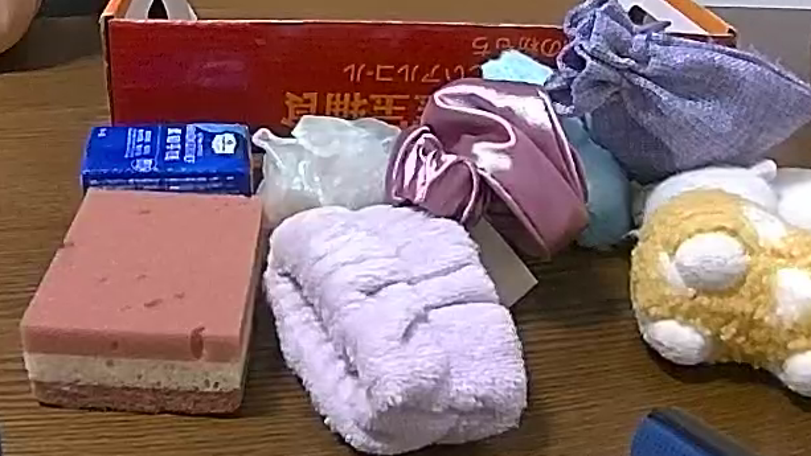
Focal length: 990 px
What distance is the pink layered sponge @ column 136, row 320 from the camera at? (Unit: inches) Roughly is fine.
12 in
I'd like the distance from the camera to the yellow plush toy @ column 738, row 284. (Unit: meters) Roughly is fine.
0.30 m
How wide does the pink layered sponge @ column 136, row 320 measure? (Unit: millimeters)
70 mm
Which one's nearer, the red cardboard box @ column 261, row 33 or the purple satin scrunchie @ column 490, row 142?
The purple satin scrunchie
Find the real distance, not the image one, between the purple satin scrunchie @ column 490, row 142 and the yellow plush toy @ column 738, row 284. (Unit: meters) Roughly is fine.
0.10 m
